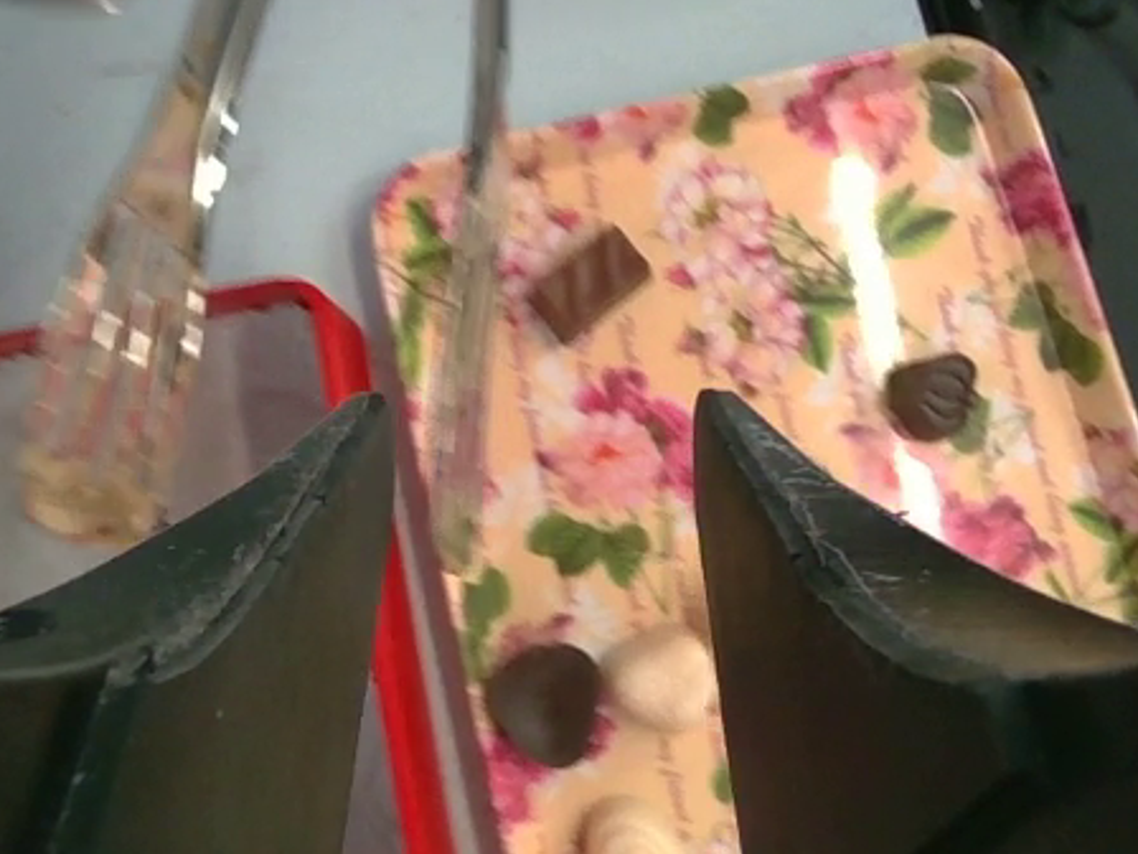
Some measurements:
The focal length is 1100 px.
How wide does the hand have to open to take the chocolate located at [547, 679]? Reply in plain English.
3.3 centimeters or so.

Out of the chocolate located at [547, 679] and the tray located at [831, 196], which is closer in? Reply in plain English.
The chocolate, I think.

